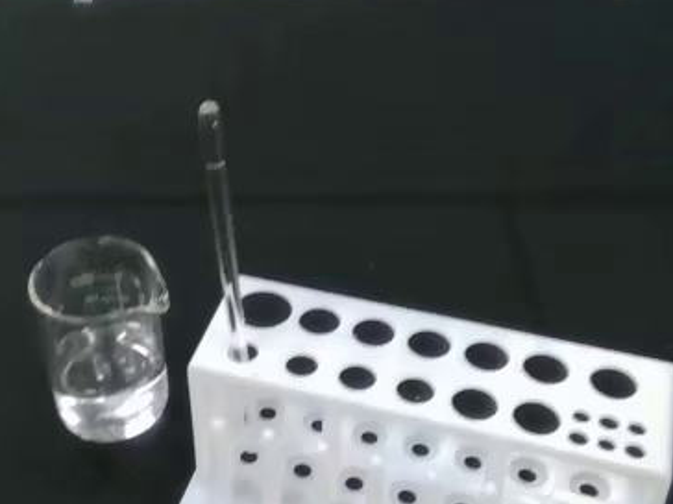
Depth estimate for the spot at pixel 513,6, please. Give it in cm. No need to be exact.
101 cm
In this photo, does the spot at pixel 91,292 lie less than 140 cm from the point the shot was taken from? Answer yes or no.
yes
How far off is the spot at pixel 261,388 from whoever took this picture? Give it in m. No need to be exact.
0.56 m
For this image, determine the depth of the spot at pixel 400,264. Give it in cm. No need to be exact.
75 cm
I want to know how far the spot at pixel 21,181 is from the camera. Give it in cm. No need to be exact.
81 cm
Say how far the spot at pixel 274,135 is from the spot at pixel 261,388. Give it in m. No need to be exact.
0.34 m
